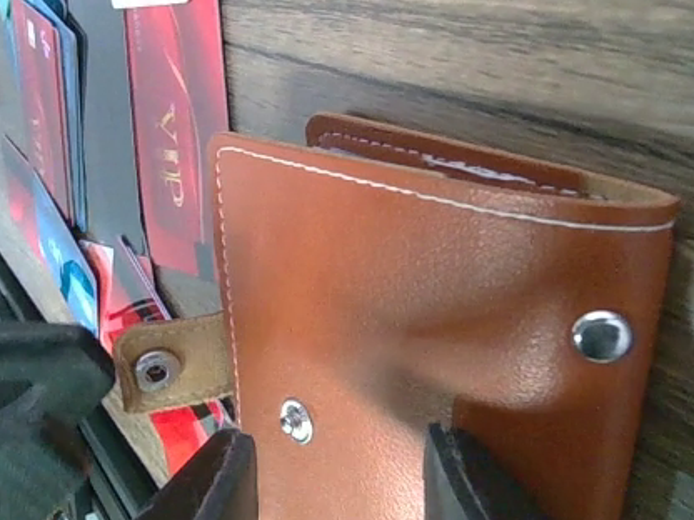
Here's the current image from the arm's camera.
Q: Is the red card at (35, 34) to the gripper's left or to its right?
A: It's left for the red card at (35, 34).
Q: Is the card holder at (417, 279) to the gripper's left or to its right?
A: It's right for the card holder at (417, 279).
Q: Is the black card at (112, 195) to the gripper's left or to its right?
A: It's left for the black card at (112, 195).
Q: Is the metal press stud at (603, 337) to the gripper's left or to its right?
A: It's right for the metal press stud at (603, 337).
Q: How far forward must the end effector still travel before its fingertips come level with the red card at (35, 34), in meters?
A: Approximately 0.196 meters.
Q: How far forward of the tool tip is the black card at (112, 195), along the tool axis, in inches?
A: About 5.8 inches along the axis.
